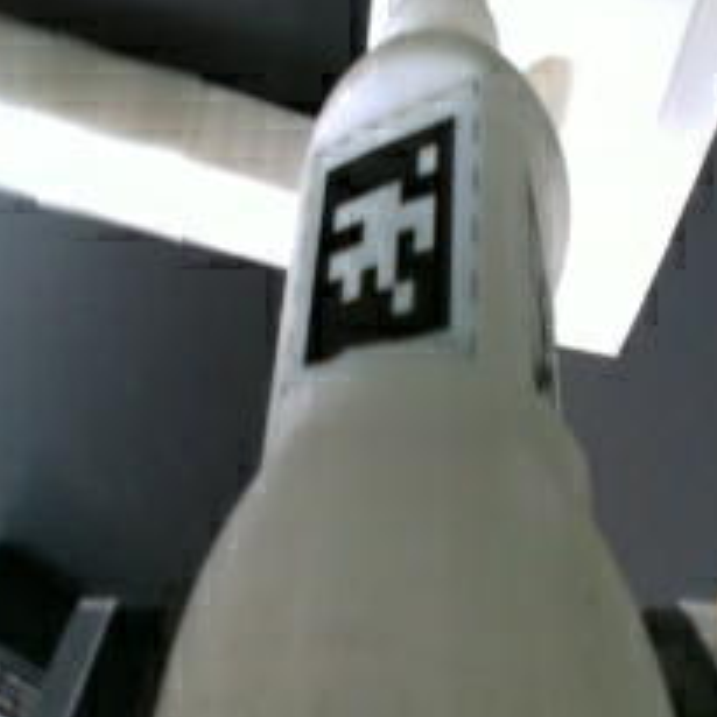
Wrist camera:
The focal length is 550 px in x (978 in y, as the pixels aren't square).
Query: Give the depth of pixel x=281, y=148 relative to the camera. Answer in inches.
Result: Roughly 7.8 in.
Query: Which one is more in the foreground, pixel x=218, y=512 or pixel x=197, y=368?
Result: Pixel x=197, y=368.
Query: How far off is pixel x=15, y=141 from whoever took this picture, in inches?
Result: Roughly 7.2 in.
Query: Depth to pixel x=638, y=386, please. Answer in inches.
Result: Roughly 10.5 in.
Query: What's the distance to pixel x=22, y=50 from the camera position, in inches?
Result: Roughly 7.4 in.
